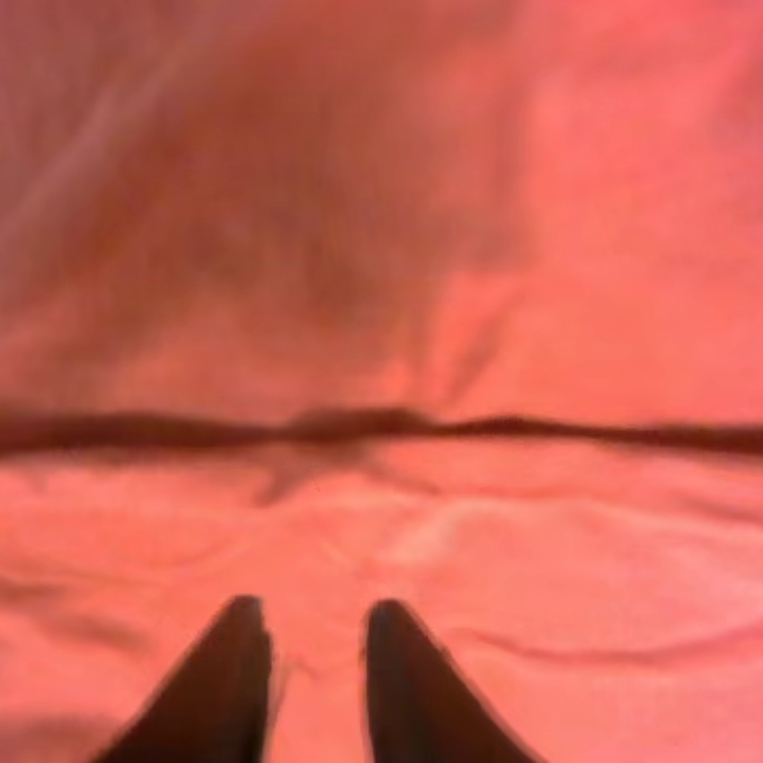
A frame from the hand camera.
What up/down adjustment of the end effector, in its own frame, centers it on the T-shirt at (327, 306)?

2.3 cm up

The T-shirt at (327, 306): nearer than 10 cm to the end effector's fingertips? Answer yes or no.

yes

